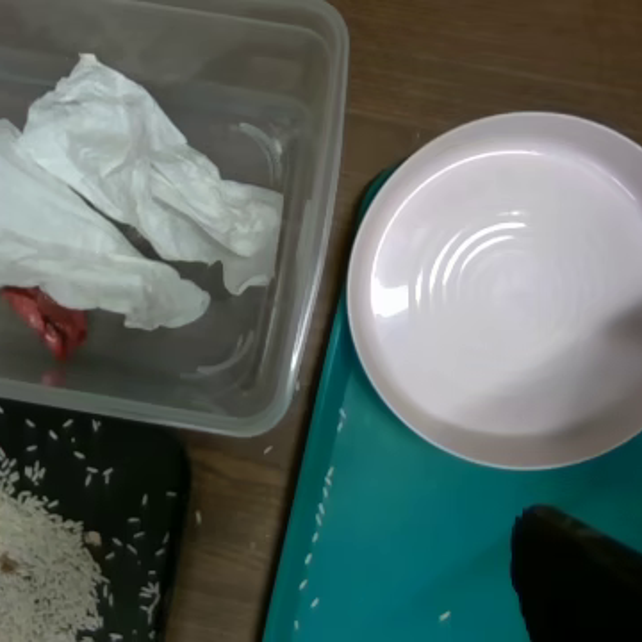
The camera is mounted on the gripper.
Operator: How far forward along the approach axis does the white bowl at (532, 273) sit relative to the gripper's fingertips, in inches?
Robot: 9.1 inches
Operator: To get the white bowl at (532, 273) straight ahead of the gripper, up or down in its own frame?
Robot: Down
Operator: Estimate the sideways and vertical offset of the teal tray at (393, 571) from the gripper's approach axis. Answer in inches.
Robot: Right 3.4 inches, down 7.6 inches
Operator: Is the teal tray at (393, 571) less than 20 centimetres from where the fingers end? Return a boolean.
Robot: False
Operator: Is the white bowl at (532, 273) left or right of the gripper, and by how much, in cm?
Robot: Right 16.4 centimetres
